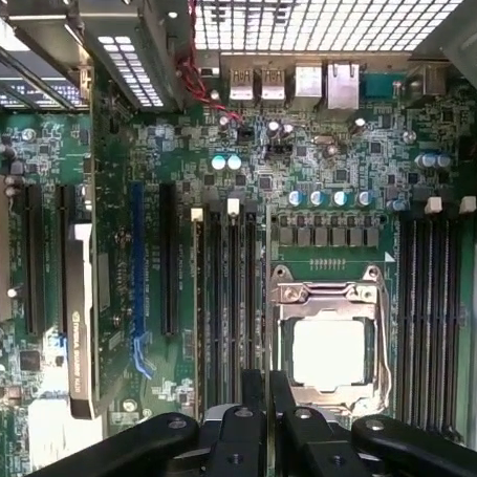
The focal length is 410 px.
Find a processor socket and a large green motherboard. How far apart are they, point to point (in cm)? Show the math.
Processor socket: at (330, 346), depth ~ 24.7 cm
Large green motherboard: at (323, 193), depth ~ 24.8 cm
Offset across the image ~ 9.2 cm
Depth offset = 24.8 - 24.7 = 0.1 cm
Total distance = sqrt(offset across the image**2 + depth offset**2) = sqrt(9.2**2 + 0.1**2) = 9.2 cm
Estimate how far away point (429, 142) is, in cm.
24.9
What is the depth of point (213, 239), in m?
0.24
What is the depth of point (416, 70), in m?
0.23
